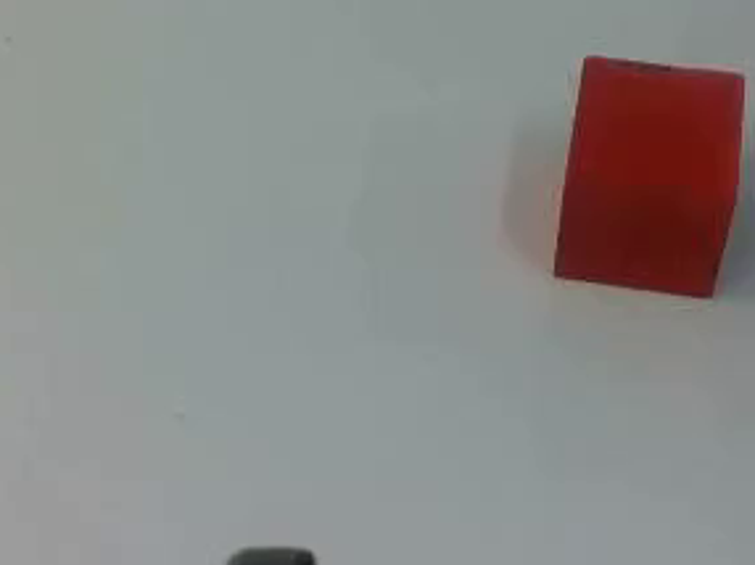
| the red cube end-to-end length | 3 inches |
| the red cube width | 2 inches |
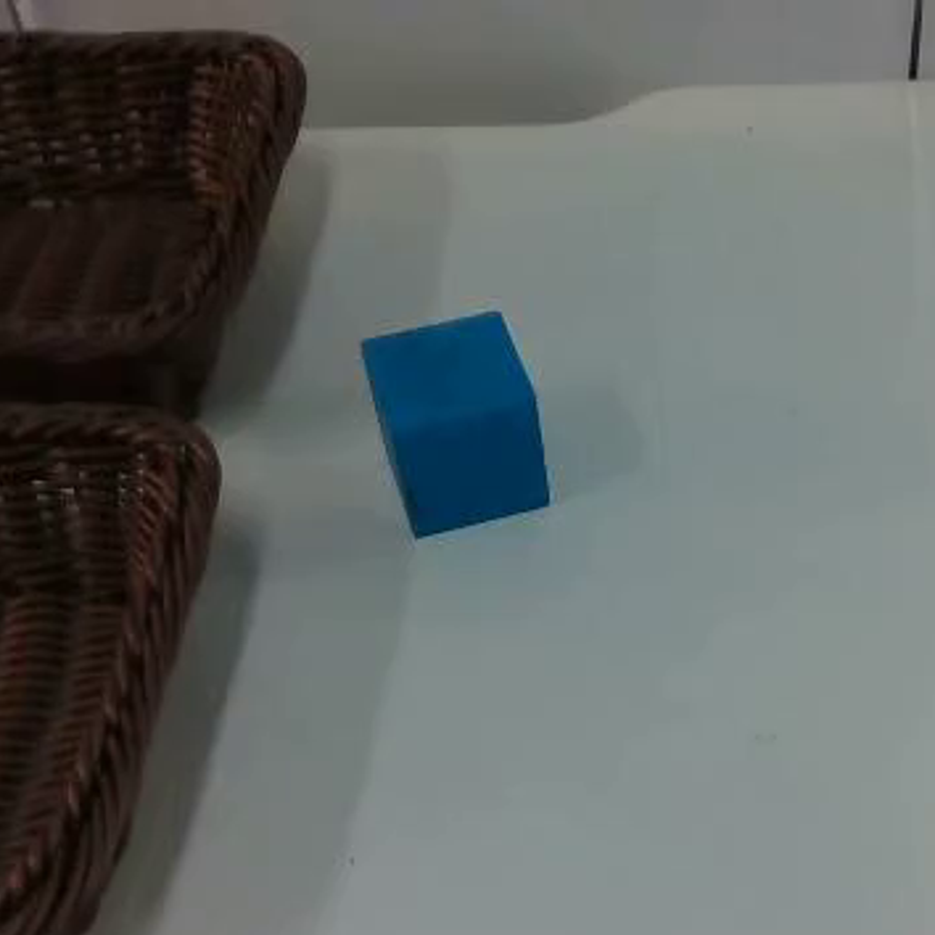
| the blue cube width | 2 inches |
